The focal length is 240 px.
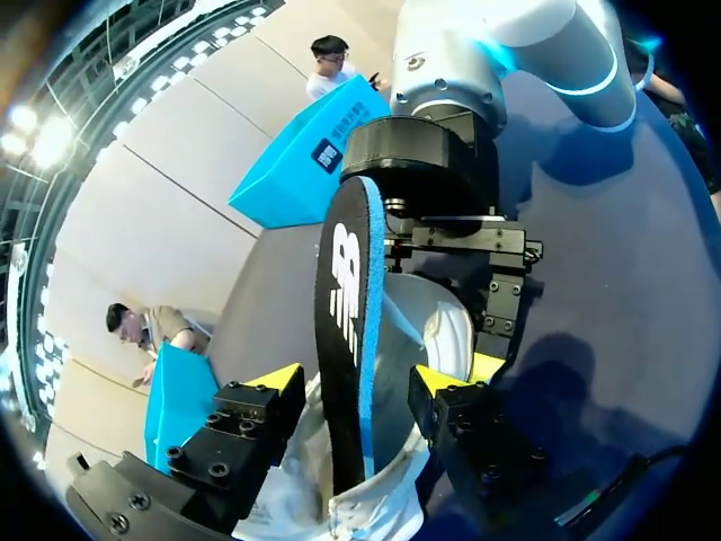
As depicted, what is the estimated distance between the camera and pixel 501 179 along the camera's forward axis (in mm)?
227

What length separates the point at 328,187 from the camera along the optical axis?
410 mm

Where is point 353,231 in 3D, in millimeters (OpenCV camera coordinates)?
(-2, -18, 95)

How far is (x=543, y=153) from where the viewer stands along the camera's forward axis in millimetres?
198

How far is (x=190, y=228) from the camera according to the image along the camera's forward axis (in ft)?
4.240

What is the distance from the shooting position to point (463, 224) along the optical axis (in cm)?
12.9

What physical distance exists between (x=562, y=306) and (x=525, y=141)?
227mm

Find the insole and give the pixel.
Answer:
[346, 337]

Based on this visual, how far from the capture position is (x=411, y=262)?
10.25 inches

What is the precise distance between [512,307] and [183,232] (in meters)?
1.722

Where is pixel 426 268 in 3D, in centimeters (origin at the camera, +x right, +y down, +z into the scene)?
(7.1, -0.7, 24.4)

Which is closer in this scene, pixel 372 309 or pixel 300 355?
pixel 372 309

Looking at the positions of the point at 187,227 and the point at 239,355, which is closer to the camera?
the point at 239,355

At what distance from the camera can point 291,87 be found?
5.430ft

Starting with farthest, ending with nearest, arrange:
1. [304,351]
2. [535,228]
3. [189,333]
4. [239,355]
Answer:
[189,333], [239,355], [304,351], [535,228]

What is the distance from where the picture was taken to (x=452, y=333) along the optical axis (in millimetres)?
110

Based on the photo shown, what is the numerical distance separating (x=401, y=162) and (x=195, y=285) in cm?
169.4

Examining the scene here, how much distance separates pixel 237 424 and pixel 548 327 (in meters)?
0.207
